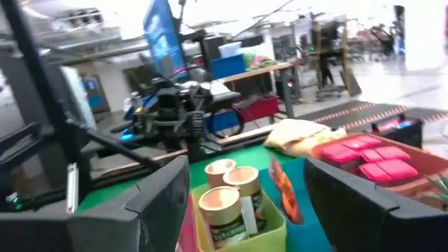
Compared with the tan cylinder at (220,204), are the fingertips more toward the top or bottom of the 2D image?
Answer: top
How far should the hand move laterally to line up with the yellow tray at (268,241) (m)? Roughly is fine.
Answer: right 0.04 m
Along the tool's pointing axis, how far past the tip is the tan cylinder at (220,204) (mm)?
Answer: about 160 mm
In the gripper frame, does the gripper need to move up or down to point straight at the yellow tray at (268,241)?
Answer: down
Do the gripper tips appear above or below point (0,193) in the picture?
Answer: above
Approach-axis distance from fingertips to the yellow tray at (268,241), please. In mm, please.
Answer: about 133 mm
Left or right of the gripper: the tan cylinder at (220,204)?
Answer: left
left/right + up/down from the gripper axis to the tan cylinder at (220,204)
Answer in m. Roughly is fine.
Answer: left 0.02 m, then down 0.15 m
